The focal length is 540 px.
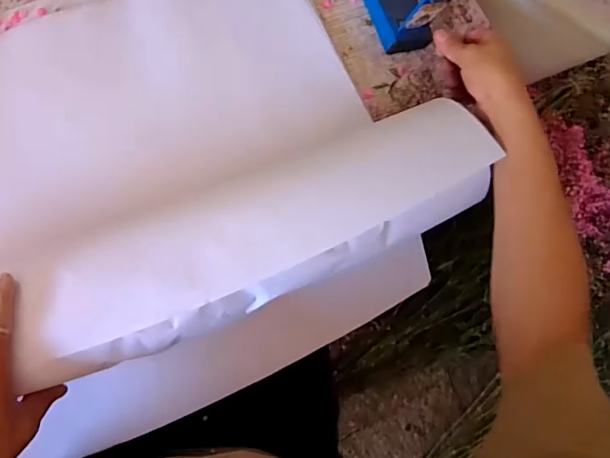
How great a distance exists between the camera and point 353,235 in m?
0.455

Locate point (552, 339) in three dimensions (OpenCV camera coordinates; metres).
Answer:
(0.198, 0.094, 0.390)

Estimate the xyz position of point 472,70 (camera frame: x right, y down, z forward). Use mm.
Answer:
(171, -150, 500)

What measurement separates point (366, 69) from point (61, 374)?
46.3cm

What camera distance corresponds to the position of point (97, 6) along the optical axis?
0.518 metres

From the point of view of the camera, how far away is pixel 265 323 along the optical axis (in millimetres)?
497

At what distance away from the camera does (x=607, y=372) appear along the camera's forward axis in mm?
1223

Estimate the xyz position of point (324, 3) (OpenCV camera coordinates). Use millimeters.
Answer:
(28, -271, 609)

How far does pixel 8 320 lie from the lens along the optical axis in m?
0.359

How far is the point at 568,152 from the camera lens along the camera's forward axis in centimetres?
115.8

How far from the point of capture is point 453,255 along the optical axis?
1.208 m

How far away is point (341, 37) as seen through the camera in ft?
1.996

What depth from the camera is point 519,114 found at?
467 millimetres
